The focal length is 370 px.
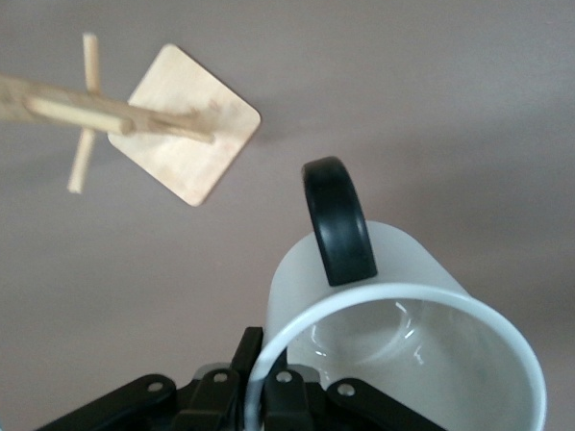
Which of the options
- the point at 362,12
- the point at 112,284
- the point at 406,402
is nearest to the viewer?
the point at 406,402

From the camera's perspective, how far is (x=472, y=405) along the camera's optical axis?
14.6cm

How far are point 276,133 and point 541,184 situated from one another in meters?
0.365

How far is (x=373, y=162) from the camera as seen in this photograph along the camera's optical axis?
51.0 cm

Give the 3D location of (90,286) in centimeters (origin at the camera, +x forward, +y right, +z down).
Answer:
(57.2, -30.5, 11.0)

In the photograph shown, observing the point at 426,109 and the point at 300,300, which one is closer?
the point at 300,300

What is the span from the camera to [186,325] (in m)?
0.572

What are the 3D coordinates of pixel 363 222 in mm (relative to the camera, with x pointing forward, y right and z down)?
(115, 24, 2)

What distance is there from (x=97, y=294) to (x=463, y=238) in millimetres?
552

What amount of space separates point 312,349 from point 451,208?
0.386m

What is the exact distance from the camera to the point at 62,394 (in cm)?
60.8

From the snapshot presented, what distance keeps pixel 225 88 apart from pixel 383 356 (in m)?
0.410

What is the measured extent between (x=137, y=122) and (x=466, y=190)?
0.421 meters

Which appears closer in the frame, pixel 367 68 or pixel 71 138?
pixel 367 68

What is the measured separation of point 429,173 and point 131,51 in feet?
1.443

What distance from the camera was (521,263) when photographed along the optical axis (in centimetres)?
51.9

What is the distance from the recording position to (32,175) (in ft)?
1.802

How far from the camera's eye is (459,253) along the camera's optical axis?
0.523 meters

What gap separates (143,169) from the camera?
535mm

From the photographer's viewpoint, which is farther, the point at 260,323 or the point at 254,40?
the point at 260,323

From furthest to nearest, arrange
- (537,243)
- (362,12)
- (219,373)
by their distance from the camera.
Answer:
(537,243) → (362,12) → (219,373)

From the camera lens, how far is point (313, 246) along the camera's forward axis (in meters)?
0.160

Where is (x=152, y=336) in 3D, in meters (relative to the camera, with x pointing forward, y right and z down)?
(0.578, -0.212, 0.189)
